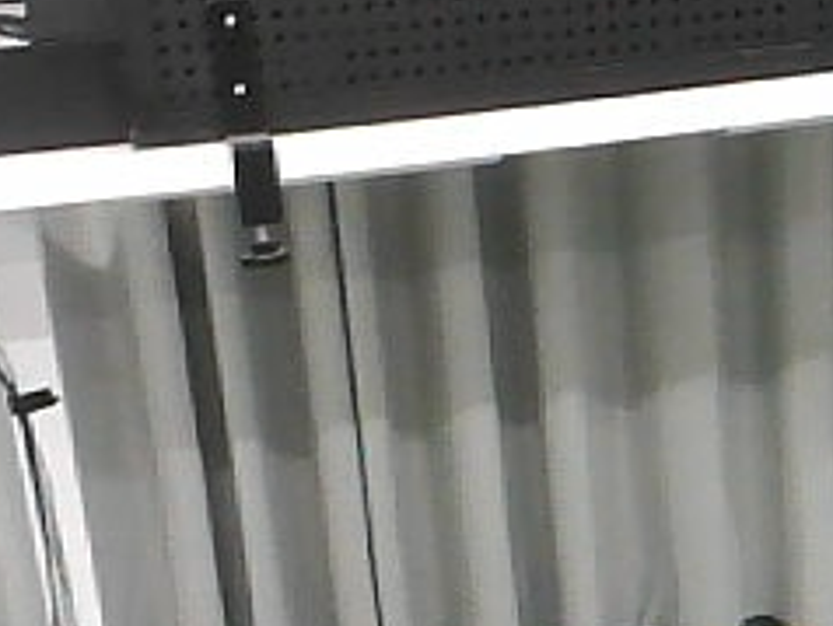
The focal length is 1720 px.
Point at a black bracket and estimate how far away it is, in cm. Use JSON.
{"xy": [239, 85], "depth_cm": 117.5}
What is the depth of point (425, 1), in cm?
118.8
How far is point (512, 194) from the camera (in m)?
1.952
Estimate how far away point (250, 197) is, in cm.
117.7
